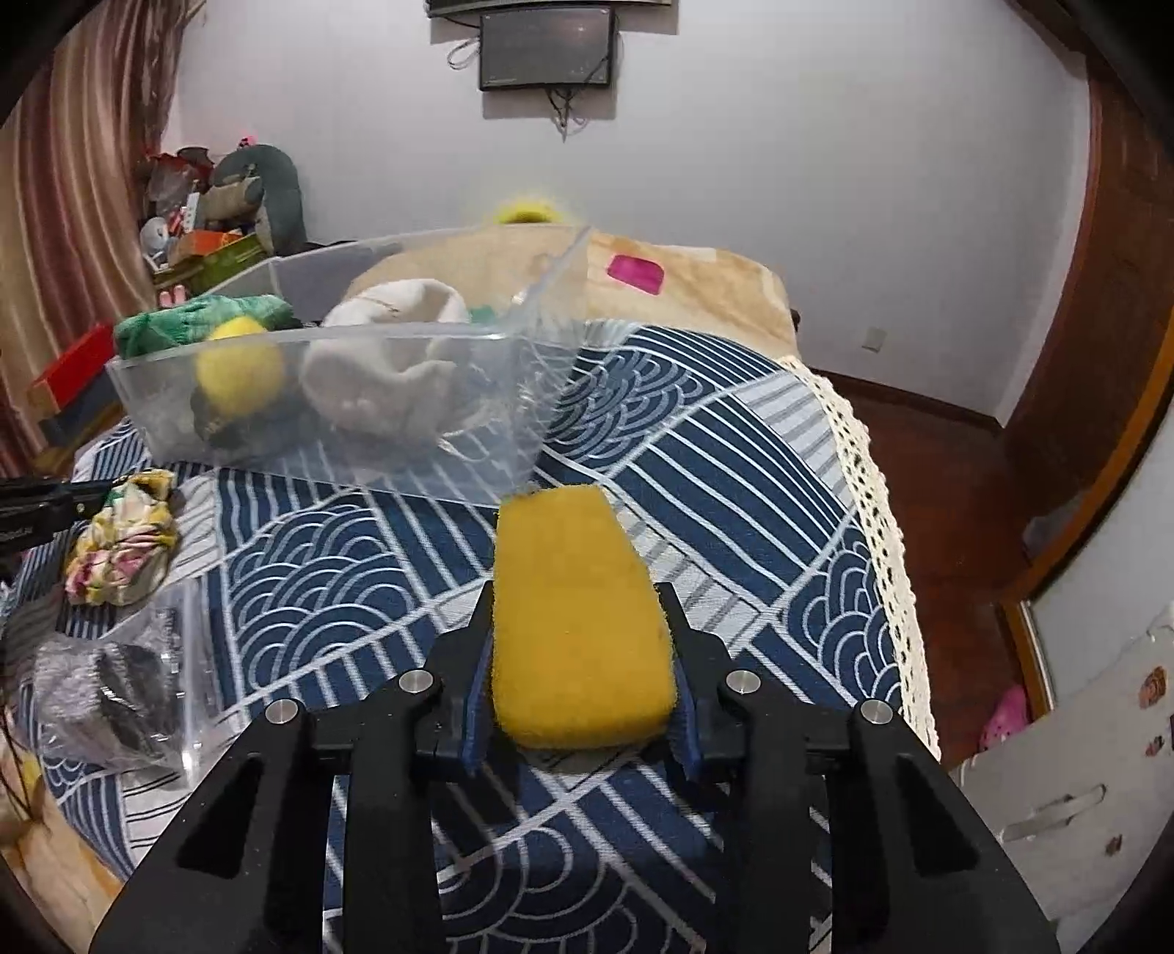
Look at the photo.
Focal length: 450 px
**farther from camera: the yellow ball or the yellow sponge?**
yellow ball

**Confirm or deny: the yellow sponge is wider than 2.3 centimetres.**
Yes.

**Estimate the true distance between the yellow ball located at (238, 368) and the yellow sponge located at (580, 624). Answer in cm. Leave out the unit.**
15.6

